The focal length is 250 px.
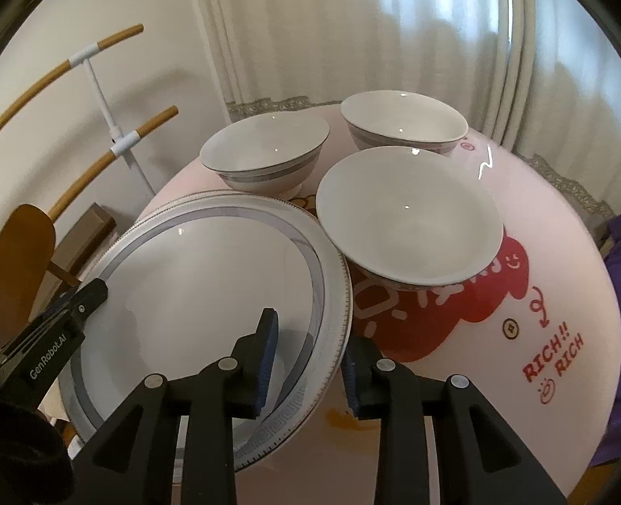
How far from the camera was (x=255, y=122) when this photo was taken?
0.25 meters

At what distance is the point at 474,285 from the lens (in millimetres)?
170

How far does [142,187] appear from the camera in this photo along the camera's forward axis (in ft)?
3.27

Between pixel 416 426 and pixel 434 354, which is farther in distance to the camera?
pixel 434 354

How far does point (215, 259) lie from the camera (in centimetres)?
16.9

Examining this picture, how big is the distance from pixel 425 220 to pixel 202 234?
6.75 inches

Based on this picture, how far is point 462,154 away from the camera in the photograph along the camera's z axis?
0.28m

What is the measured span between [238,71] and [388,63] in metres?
0.78

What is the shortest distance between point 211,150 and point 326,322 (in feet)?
0.67

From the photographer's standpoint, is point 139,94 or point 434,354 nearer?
point 434,354

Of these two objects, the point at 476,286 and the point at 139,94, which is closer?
the point at 476,286

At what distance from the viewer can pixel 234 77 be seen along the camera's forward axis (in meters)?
1.09

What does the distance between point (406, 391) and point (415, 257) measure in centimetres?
12.4

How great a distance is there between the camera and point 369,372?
76 millimetres

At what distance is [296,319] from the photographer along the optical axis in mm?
125

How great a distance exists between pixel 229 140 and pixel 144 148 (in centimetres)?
136.4

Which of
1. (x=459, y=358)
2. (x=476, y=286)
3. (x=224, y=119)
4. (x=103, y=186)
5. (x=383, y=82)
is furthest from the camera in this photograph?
(x=224, y=119)

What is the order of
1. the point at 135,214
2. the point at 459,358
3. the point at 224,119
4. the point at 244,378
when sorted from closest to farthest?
the point at 244,378
the point at 459,358
the point at 135,214
the point at 224,119

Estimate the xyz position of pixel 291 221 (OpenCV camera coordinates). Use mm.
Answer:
(-12, -19, 154)

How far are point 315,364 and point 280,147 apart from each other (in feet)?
0.76

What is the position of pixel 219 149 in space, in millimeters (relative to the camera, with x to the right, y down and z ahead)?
(-92, -105, 228)

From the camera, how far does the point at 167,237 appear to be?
0.17 metres

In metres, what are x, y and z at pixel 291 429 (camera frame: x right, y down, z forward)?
(-0.007, 0.063, 0.073)
